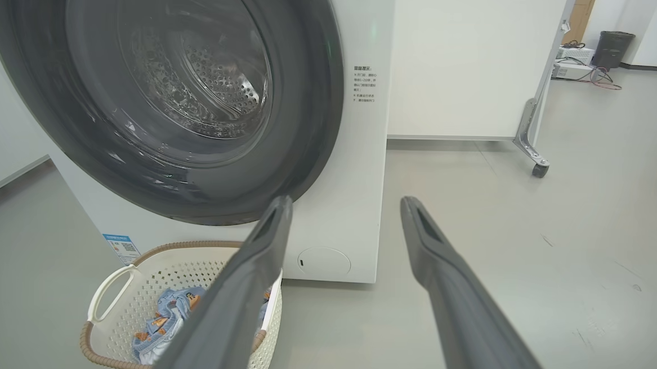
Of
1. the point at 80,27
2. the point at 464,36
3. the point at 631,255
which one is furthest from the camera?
the point at 464,36

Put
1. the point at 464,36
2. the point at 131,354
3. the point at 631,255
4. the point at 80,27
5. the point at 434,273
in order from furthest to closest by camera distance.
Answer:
the point at 464,36
the point at 631,255
the point at 131,354
the point at 80,27
the point at 434,273

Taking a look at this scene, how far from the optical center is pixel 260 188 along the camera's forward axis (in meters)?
0.41

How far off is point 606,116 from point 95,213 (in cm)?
209.3

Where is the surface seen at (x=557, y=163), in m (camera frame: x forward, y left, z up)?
(0.982, -0.839, 0.077)

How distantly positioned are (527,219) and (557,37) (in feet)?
1.96

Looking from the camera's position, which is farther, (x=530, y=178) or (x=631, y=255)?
(x=530, y=178)

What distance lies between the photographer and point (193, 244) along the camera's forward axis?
541mm

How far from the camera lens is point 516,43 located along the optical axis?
85.3 centimetres

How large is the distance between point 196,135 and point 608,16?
3.67 m

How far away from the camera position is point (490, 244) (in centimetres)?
69.1

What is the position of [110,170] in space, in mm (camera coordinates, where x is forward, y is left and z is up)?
(432, 340, 22)

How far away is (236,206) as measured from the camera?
43.6cm

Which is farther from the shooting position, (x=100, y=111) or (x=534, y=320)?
(x=534, y=320)

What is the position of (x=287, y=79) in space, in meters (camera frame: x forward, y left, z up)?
(0.330, 0.049, 0.125)

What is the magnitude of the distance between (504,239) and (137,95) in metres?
0.85

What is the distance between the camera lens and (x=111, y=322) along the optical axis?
447 millimetres

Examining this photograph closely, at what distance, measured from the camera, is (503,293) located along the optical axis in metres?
0.58

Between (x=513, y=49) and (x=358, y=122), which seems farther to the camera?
(x=513, y=49)

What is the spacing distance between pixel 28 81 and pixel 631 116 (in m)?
2.22

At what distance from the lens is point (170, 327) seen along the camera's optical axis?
0.45 meters

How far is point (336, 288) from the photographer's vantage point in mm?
606

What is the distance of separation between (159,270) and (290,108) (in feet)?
1.41
